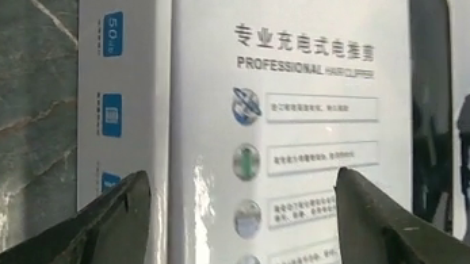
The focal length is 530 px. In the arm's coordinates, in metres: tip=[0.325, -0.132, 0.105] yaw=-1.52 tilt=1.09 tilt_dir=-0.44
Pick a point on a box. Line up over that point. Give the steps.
Box: pixel (258, 61)
Where the gripper would land: (180, 177)
Error right in the picture ≈ 0.034 m
Error up in the picture ≈ 0.040 m
Picture right, in the arm's axes = (cos(yaw), sin(yaw)) = (cos(-1.52), sin(-1.52)) = (0.051, -0.999)
Picture up, in the arm's axes = (-sin(yaw), cos(yaw)) = (0.999, 0.051)
Move = error right * picture right + error up * picture up = 0.034 * (0.051, -0.999) + 0.040 * (0.999, 0.051) = (0.042, -0.032) m
Target = tip + move = (0.325, -0.132) + (0.042, -0.032) = (0.367, -0.164) m
Length of the move = sqrt(0.042^2 + (-0.032)^2) = 0.053 m
Already lined up (within 0.02 m)? 0.053 >= 0.02, so no
